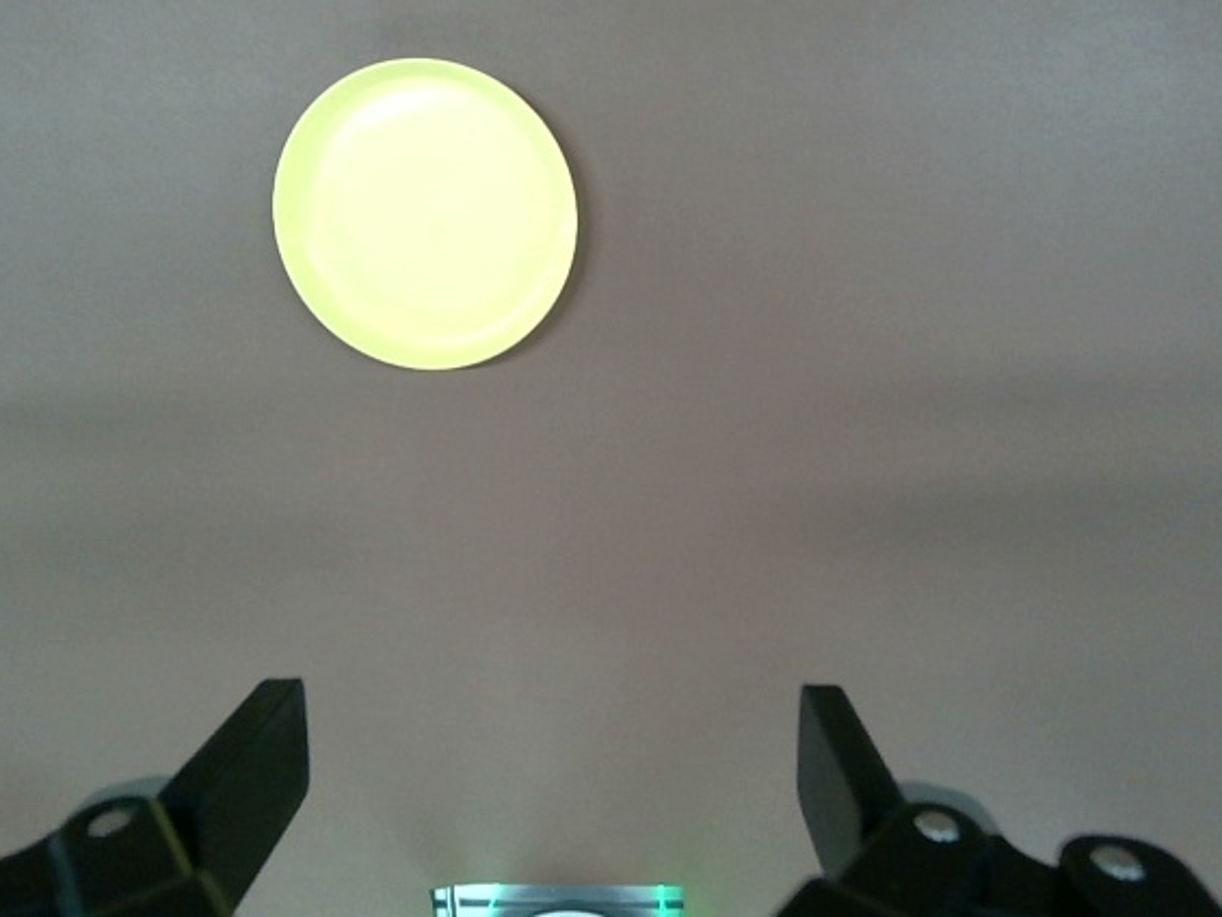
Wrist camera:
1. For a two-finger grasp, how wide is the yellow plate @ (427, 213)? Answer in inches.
Roughly 7.3 inches.
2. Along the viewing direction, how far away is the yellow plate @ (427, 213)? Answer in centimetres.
Around 52.0 centimetres.
